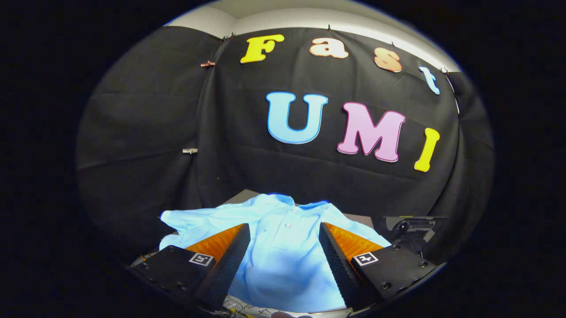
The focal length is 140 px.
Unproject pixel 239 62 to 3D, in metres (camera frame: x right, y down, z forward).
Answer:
(-0.322, -0.807, 0.703)

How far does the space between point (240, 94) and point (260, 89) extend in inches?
5.27

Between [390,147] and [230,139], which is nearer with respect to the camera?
[390,147]

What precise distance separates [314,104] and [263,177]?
1.843 feet

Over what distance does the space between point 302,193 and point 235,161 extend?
47.3 centimetres

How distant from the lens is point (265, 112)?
2.502 ft

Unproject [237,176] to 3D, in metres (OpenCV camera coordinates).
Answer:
(-0.320, 0.090, 0.917)

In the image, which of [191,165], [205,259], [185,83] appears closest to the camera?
[205,259]

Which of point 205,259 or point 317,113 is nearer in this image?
point 205,259

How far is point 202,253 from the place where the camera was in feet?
0.239

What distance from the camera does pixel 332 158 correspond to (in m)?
0.740

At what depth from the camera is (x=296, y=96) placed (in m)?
0.700

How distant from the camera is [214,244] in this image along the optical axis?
9.0 cm

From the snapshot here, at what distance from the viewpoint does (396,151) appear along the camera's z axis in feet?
2.052

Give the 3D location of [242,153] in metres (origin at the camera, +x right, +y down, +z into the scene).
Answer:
(-0.269, -0.078, 0.865)

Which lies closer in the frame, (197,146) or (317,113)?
(317,113)

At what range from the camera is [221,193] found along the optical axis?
993 millimetres

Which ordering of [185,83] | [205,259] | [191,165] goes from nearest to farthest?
[205,259] < [185,83] < [191,165]

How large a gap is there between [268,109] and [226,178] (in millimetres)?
595

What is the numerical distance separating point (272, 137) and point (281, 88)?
334mm

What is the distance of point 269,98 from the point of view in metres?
0.735

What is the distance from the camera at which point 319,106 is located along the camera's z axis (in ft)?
2.253

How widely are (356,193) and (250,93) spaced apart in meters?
0.918
